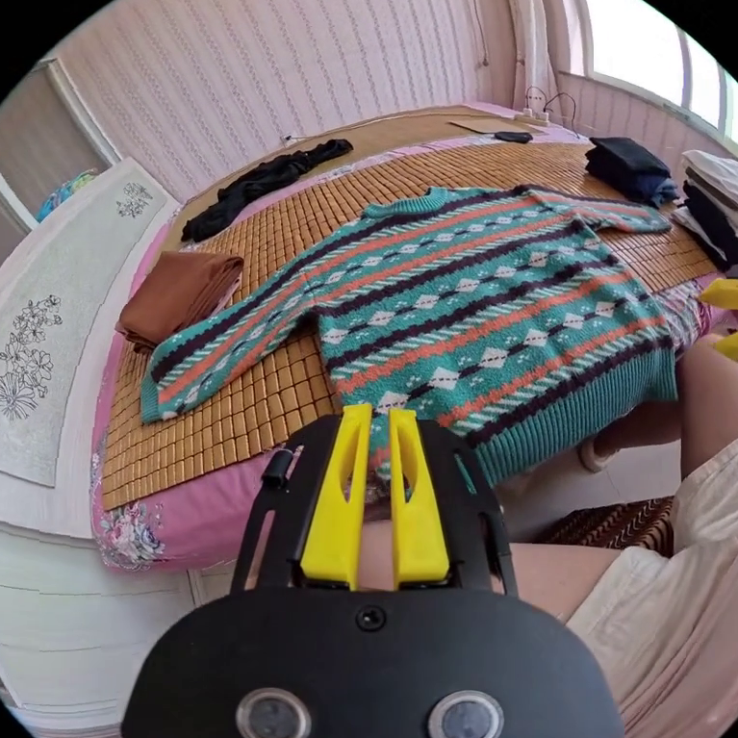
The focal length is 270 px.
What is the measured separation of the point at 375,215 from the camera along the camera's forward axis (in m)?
0.552

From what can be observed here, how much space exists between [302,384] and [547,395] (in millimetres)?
347

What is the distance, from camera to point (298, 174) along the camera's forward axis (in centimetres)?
90.8

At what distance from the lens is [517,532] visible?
633 millimetres

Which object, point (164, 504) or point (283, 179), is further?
point (283, 179)

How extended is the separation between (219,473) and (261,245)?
59.1 centimetres

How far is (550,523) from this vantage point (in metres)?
0.613

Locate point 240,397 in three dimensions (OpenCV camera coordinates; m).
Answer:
(-0.216, 0.044, 0.423)

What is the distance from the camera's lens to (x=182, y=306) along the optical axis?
0.478m

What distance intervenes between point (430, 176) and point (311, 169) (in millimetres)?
562

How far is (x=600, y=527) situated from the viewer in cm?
31.3

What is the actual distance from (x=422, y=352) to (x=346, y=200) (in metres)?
0.586

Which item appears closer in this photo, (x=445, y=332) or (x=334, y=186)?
(x=445, y=332)

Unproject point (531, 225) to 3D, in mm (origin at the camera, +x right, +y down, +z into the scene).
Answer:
(325, -305, 457)

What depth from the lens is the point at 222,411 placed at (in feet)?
1.375

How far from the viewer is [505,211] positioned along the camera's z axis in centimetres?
50.7

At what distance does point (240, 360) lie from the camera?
437mm

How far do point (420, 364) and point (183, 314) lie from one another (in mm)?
471

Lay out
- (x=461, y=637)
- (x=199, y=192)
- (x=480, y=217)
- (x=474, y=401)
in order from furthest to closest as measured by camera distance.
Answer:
(x=199, y=192) > (x=480, y=217) > (x=474, y=401) > (x=461, y=637)

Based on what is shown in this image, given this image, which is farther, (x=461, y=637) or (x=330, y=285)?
(x=330, y=285)

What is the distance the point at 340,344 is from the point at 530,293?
0.995 feet

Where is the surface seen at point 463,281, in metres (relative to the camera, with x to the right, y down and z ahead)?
(0.150, -0.144, 0.411)

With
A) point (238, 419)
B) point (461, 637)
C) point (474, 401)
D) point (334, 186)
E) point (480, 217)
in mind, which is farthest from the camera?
point (334, 186)
